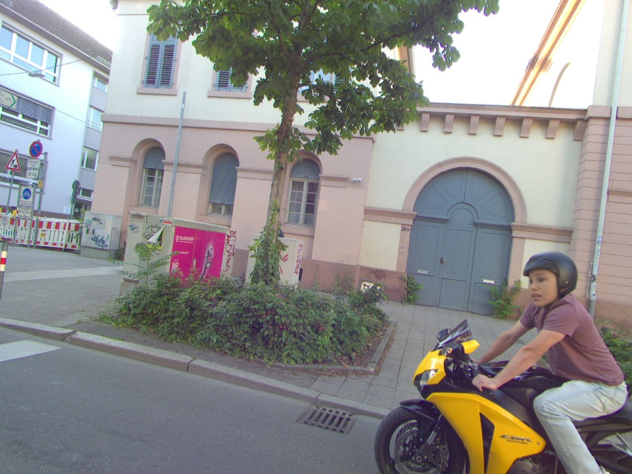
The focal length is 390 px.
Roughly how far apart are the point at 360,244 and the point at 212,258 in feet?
15.9

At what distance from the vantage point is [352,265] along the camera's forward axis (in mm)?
10925

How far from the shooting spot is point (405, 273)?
1096 centimetres

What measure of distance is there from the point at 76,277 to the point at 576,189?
12.4 metres

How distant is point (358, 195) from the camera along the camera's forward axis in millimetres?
11057

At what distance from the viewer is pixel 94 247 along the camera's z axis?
42.5 ft

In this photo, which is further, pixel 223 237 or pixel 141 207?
pixel 141 207

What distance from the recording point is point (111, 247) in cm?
1285

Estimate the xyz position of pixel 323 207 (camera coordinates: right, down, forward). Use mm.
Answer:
(242, -826, 11387)

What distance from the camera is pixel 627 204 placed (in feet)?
30.0

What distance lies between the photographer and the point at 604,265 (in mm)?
9212

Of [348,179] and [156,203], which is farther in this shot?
[156,203]

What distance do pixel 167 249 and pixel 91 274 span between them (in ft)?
14.6

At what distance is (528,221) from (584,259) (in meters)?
1.59

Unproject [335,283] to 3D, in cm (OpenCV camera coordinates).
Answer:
(57, 126, 1100)

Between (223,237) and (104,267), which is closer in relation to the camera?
(223,237)

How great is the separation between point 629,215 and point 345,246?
23.5ft

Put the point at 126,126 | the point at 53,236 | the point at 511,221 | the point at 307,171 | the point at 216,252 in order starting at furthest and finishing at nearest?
the point at 53,236 → the point at 126,126 → the point at 307,171 → the point at 511,221 → the point at 216,252

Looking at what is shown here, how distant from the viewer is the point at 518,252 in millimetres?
10172

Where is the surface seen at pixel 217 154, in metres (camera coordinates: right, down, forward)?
(-3.13, -2.52, 12.72)

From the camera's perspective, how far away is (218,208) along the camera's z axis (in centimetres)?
1312

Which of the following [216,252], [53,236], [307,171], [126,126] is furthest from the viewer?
[53,236]

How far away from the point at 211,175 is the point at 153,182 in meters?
2.45
